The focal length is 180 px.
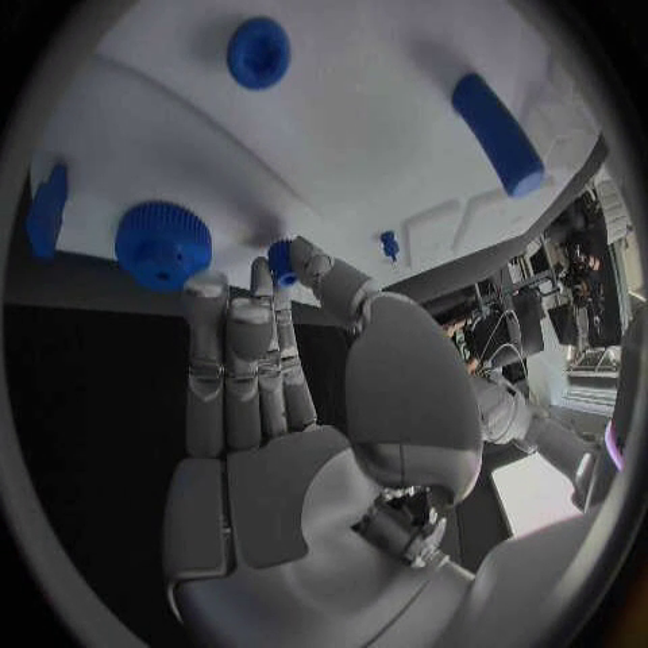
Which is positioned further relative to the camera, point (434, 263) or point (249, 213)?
point (434, 263)

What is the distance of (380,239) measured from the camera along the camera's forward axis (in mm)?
156

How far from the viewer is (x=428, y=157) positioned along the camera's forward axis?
72 millimetres

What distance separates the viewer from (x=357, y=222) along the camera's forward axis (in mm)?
127

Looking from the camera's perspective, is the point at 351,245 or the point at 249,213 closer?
the point at 249,213

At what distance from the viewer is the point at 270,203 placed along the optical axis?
93 millimetres

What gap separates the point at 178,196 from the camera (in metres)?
0.066

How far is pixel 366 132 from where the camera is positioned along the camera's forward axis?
58mm

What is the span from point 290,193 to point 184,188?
0.184ft

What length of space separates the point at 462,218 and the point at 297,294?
204 millimetres

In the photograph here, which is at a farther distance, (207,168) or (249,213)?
(249,213)

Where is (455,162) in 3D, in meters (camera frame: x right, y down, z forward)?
(0.084, -0.080, 0.077)

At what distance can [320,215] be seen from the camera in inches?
4.27

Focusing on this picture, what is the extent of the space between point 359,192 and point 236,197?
0.068 m

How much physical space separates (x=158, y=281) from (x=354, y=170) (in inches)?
4.80

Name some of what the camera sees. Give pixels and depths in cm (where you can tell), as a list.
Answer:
- blue cylinder [497, 134]
- blue gear [161, 242]: 6.9 cm

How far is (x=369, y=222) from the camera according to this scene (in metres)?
0.130

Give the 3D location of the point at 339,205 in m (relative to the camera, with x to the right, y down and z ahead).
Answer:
(0.012, -0.056, 0.100)
